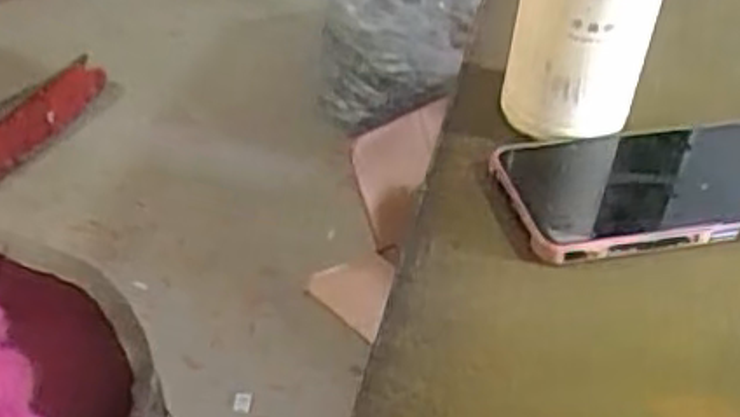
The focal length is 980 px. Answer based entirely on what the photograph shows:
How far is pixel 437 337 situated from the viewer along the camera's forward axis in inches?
16.33

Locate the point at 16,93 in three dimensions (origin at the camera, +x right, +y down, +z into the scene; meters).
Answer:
(-0.578, -0.188, 1.618)

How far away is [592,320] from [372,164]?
830 millimetres

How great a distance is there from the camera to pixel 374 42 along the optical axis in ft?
5.093

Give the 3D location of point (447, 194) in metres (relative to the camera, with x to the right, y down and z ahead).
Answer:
(0.038, -0.007, 0.483)

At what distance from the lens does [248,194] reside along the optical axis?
5.178ft

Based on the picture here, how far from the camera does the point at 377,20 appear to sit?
1638 mm

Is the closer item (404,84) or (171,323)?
(171,323)

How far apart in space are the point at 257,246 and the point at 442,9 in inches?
18.71

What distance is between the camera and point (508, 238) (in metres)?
0.464

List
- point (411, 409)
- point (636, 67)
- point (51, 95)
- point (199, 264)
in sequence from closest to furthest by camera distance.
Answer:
point (411, 409) → point (636, 67) → point (199, 264) → point (51, 95)

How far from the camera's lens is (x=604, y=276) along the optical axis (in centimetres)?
45.2

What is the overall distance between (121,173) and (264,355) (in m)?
0.438

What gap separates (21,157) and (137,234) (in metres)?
0.236

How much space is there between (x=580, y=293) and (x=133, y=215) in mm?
1131

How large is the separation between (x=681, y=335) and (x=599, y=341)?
0.038 metres

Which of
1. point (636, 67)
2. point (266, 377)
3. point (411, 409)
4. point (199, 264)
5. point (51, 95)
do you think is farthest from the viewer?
point (51, 95)

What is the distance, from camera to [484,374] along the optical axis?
1.317 feet

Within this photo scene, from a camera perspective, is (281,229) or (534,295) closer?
(534,295)

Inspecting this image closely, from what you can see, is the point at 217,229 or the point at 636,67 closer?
the point at 636,67

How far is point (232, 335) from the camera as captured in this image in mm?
1312

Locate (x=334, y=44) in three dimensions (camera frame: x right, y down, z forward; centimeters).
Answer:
(-6.0, -27.6, 166.4)

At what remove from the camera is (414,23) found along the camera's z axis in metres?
1.602
